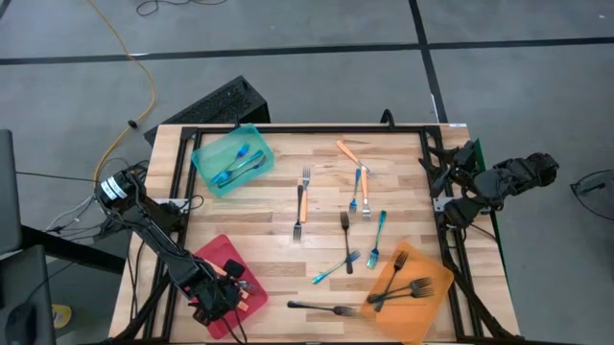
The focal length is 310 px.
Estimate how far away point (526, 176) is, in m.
0.703
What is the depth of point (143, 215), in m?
0.647
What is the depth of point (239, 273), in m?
0.880
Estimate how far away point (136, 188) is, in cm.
68.2
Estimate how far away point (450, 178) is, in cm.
78.8
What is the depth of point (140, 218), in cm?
64.6
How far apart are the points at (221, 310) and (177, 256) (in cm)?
17.2
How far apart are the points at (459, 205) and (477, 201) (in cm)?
5.8
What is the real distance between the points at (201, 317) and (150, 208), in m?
0.325
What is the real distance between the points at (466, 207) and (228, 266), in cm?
72.0
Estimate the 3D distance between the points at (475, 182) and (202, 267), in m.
0.695
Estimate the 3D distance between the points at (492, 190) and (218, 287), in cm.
68.1
